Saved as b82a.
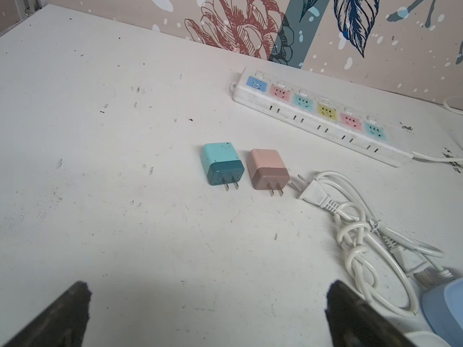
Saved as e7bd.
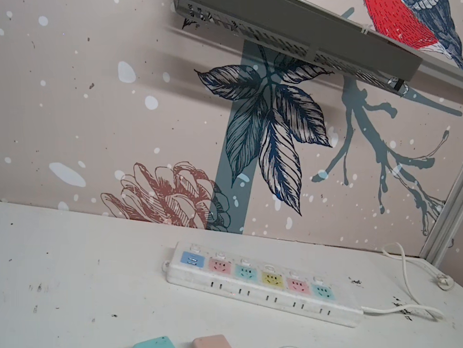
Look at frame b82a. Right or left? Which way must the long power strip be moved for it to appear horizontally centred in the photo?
left

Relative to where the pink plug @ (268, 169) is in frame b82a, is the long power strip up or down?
up

